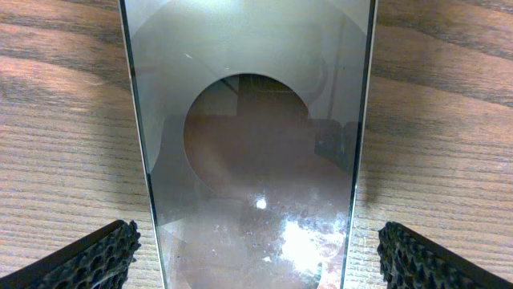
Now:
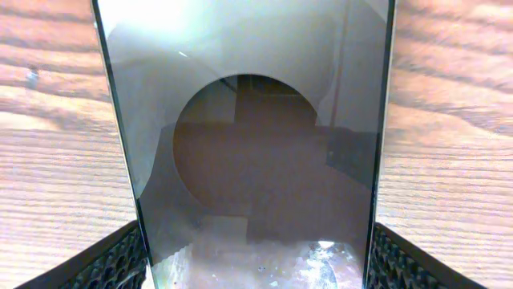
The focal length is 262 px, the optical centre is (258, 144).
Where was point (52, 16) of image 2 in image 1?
out of view
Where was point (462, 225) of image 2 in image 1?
[497, 238]
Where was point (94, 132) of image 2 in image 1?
[50, 106]
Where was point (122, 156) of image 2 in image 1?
[88, 138]
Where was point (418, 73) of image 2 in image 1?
[471, 49]
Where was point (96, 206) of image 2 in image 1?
[56, 198]
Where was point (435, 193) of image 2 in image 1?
[470, 200]
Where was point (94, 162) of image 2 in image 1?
[52, 144]
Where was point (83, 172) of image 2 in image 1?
[38, 156]
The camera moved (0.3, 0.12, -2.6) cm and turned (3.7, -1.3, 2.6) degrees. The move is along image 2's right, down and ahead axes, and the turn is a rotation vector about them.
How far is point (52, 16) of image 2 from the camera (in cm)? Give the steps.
Same point in image 1: out of view, so can't triangulate
Estimated depth ≈ 11.3 cm
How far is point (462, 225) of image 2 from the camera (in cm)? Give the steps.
Same point in image 1: (497, 238)
Lens distortion: small
Without the rotation = (497, 238) rotated by (-3.7, 1.3, -2.6) degrees = (519, 248)
Shift in x = 519 − 462 = 57 px
Pixels from centre = 519 − 258 = 261 px
Depth = (focal length × move right − pixels from centre × move ahead) ÷ shift = (262 × 0.3 − 261 × (-2.6)) ÷ 57 = (78.6 − (-678.6)) ÷ 57 = 757.2 ÷ 57 = 13.3 cm
